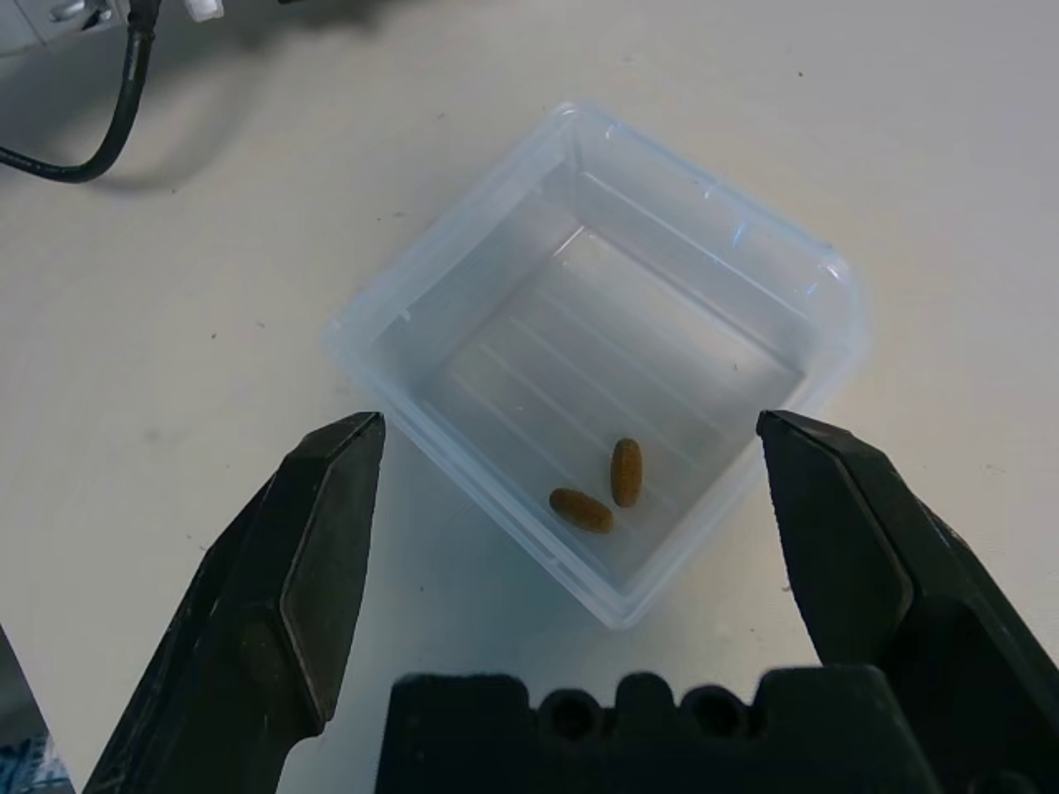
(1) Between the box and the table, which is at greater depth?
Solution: In this photo, of the box and the table, the more distant one is the table.
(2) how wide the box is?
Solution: In reality, the box is 111 mm wide.
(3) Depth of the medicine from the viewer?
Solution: The camera sees the medicine at a depth of 175 mm.
